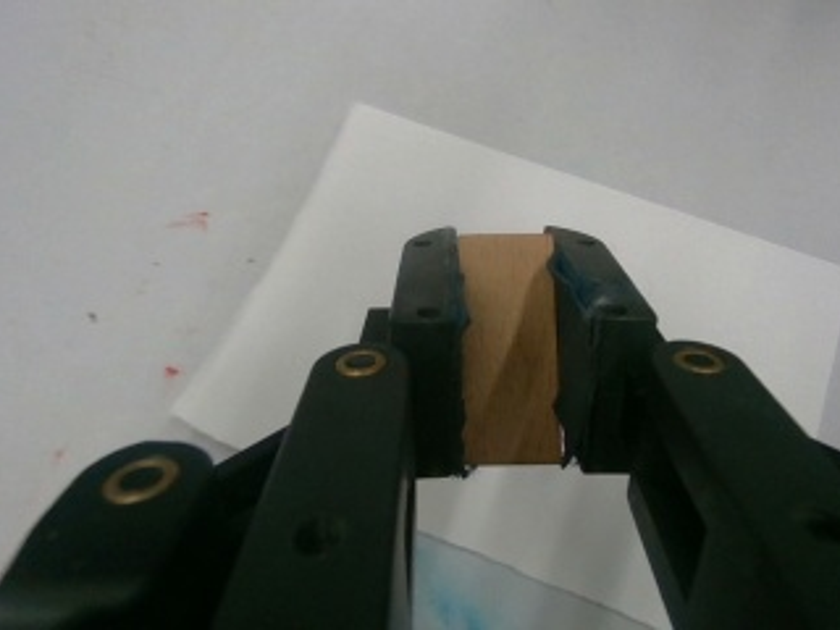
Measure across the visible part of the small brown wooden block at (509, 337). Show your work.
Actual span ≈ 3.9 cm
Edge pixels: (508, 237), (512, 462)
Span in pixels = √((512 − 508)² + (462 − 237)²) = 225 px
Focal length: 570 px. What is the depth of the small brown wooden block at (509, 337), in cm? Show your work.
Depth = focal length × actual span ÷ span in pixels = 570 × 3.9 ÷ 225 = 9.9 cm
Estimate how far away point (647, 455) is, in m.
0.081
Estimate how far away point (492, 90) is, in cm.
16.7
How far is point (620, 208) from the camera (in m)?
0.157
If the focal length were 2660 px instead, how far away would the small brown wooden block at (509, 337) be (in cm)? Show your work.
Depth = focal length × actual span ÷ span in pixels = 2660 × 3.9 ÷ 225 = 46.1 cm
